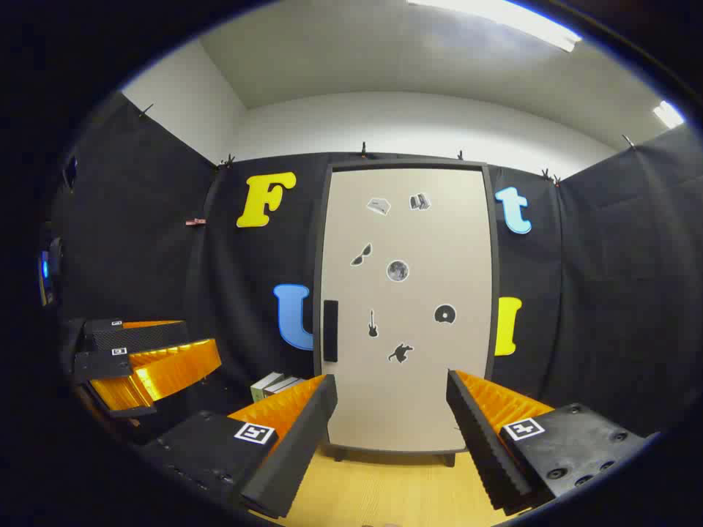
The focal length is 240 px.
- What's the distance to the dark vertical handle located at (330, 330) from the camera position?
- ~18.7 inches
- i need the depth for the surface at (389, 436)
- ~16.5 inches
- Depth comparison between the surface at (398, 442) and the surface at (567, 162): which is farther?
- the surface at (567, 162)
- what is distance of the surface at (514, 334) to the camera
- ~33.5 inches
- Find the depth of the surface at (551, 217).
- ~35.1 inches
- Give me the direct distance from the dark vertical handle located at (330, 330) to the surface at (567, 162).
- ~73.1 inches
